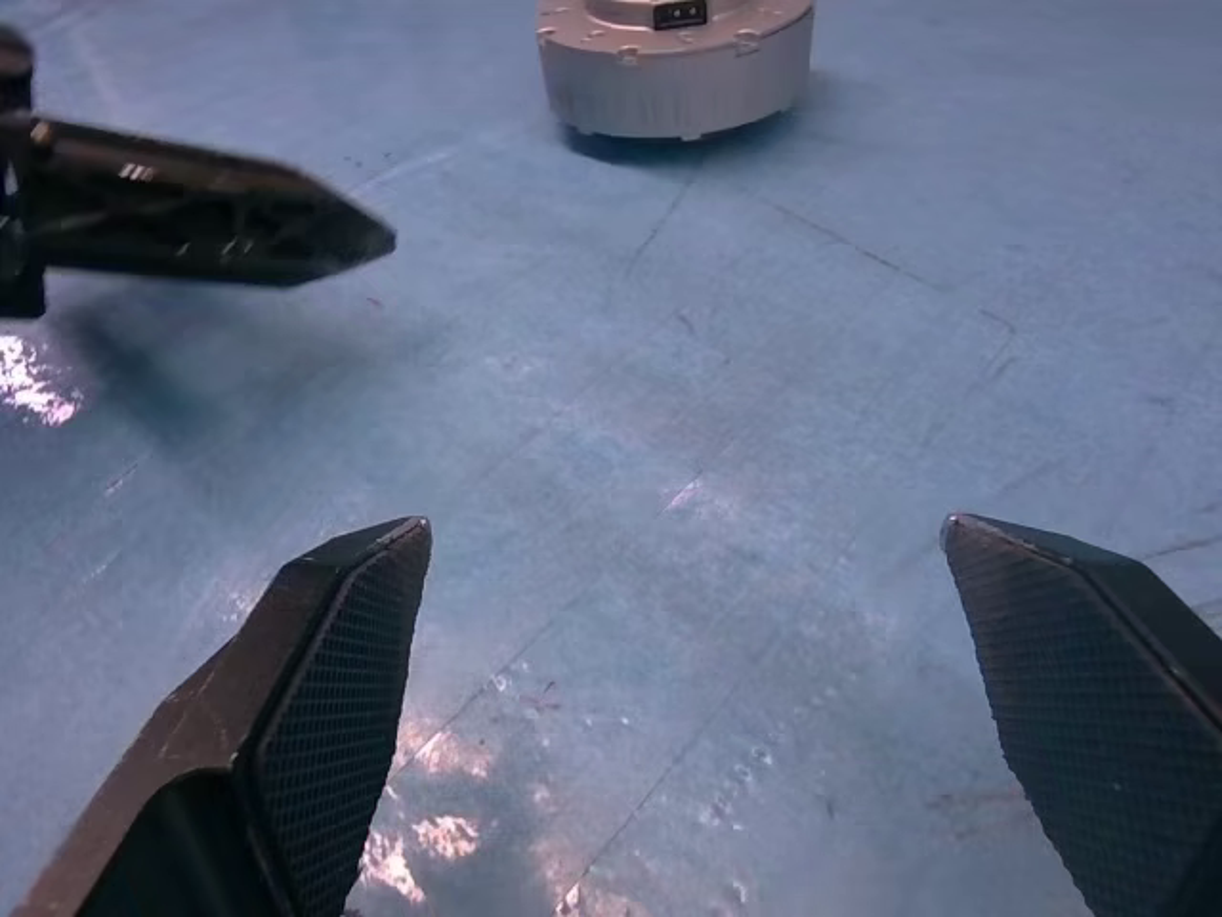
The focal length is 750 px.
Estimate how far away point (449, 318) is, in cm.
21.5
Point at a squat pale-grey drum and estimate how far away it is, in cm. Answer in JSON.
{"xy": [674, 62], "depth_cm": 22.8}
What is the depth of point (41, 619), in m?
0.155
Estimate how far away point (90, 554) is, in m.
0.167
